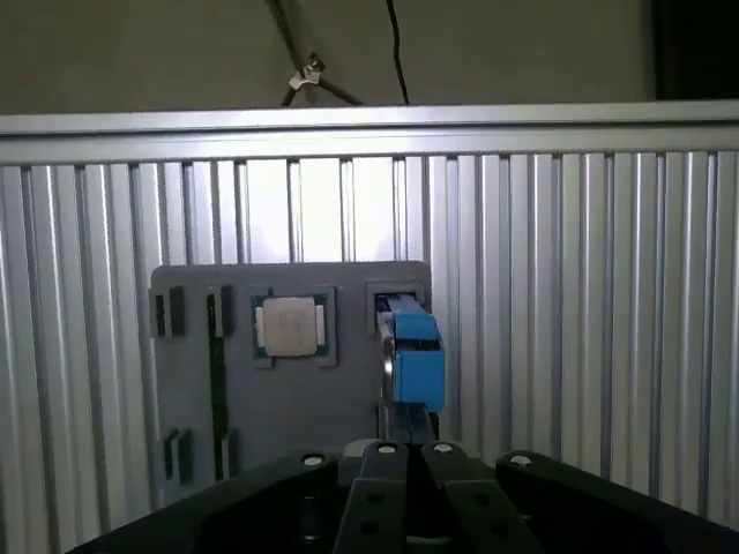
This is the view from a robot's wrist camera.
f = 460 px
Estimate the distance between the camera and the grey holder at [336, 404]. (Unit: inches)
13.4 in
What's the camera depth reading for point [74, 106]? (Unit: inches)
41.8 in
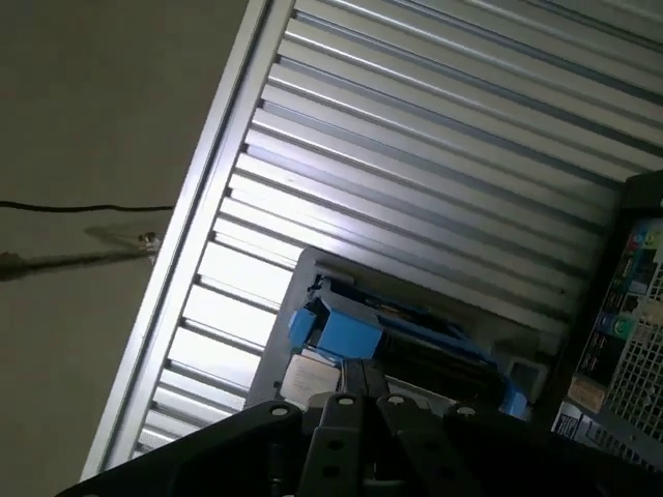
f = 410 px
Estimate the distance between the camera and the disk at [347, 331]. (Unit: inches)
7.5 in
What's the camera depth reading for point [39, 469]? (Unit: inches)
46.5 in
